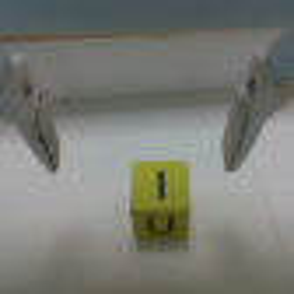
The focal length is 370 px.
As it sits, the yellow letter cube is 0.036 m tall.
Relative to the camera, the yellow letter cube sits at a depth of 0.228 m.
